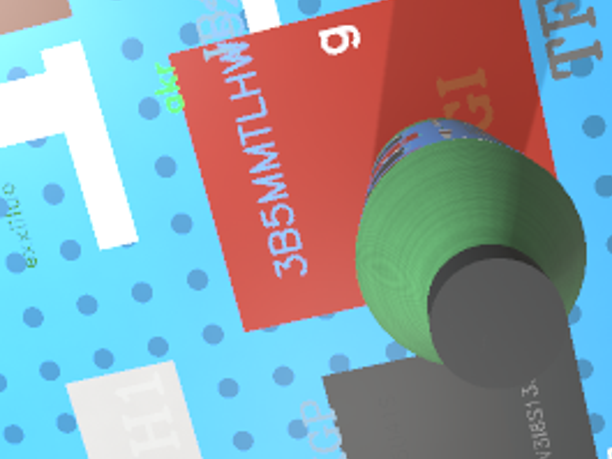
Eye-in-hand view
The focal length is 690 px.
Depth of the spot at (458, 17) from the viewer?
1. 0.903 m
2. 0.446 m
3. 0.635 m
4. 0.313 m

4

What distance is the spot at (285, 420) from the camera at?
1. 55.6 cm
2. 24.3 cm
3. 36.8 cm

3

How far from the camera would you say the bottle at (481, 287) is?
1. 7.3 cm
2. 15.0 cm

2

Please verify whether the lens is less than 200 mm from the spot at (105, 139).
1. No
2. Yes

1

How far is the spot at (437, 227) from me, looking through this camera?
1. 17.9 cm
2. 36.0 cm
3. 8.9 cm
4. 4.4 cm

1

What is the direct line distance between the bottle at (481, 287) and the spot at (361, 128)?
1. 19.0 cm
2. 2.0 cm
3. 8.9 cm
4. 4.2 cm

1

